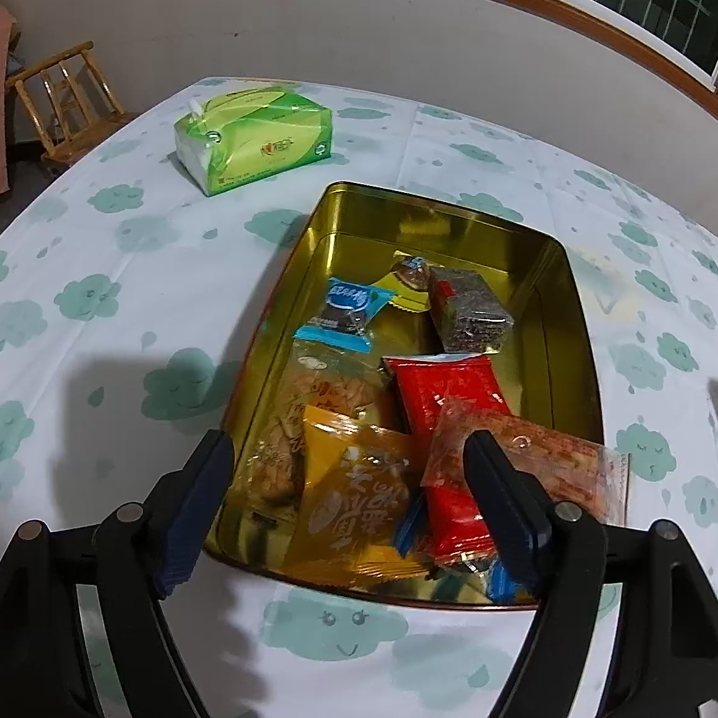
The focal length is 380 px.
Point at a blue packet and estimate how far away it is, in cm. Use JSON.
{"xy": [349, 307], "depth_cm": 21.1}
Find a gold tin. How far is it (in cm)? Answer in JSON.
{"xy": [352, 235], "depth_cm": 27.6}
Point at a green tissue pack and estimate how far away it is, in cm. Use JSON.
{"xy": [249, 135], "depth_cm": 28.8}
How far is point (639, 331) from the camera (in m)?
0.267
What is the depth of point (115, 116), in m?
1.096
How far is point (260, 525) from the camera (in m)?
0.161
